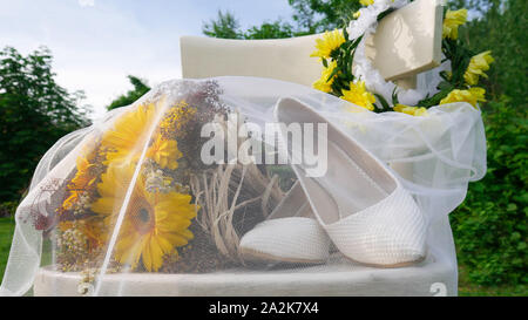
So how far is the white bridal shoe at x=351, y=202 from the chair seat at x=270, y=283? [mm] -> 142
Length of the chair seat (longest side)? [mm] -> 414
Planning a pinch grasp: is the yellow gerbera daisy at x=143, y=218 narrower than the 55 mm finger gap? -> no
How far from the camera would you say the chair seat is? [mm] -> 484
